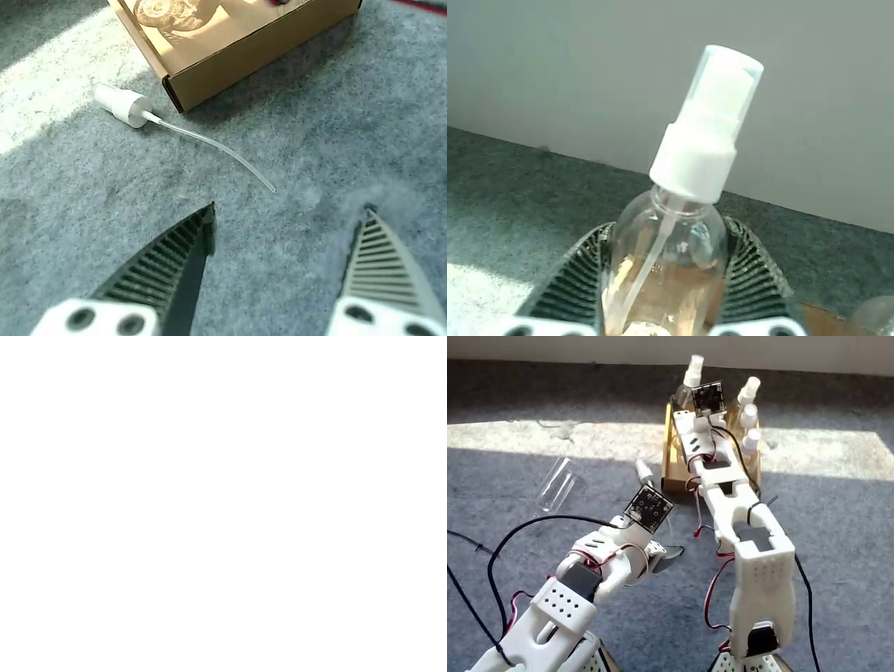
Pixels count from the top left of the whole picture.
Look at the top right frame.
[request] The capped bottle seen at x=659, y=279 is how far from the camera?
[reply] That's 0.107 m.
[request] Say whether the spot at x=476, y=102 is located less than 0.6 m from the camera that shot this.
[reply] yes
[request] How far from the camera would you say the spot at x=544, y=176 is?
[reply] Depth: 0.296 m.
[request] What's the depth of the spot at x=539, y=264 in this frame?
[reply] Around 0.218 m.
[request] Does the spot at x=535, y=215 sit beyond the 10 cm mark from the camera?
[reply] yes
